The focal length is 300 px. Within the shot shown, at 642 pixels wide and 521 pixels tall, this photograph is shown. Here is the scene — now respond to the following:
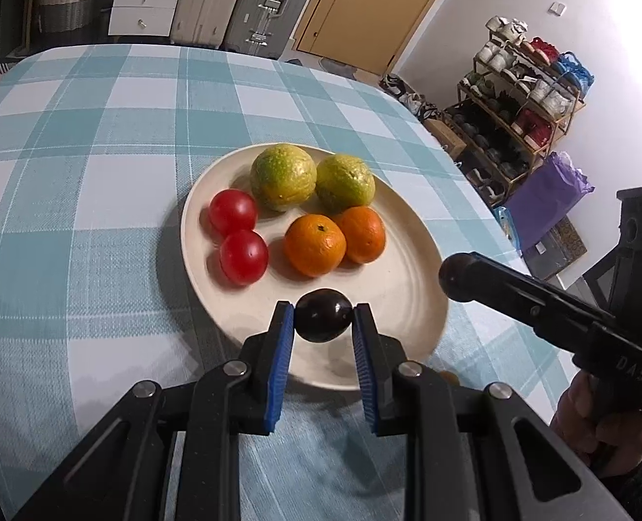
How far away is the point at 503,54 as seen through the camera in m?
1.116

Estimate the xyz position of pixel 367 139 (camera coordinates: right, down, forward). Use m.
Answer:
(0.060, -0.155, 0.363)

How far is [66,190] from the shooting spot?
0.154 metres

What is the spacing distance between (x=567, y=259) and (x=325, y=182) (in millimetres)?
1612

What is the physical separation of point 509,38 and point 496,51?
0.121 m

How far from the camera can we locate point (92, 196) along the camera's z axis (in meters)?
0.163

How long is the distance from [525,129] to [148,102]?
5.347ft

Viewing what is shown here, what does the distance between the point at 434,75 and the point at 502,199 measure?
1.193 metres

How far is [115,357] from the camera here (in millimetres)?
124

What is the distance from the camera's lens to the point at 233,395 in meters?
0.076

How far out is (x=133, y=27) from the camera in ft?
3.012

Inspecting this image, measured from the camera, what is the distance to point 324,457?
5.57 inches

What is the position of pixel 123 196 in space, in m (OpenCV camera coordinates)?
(-0.139, -0.041, 0.175)

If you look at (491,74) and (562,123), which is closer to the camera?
(562,123)

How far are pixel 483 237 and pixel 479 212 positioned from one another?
0.189ft

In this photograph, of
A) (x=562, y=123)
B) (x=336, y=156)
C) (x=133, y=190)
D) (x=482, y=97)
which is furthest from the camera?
(x=482, y=97)

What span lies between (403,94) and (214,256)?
7.352ft

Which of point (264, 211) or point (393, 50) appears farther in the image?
point (393, 50)

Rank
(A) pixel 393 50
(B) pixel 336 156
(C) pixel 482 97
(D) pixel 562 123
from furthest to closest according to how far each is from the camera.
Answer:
1. (A) pixel 393 50
2. (C) pixel 482 97
3. (D) pixel 562 123
4. (B) pixel 336 156

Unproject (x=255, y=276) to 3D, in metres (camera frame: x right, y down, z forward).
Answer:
(-0.037, 0.009, 0.168)

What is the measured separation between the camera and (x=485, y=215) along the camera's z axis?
39.3 centimetres

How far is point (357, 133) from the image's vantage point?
363mm

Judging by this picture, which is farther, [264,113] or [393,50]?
[393,50]
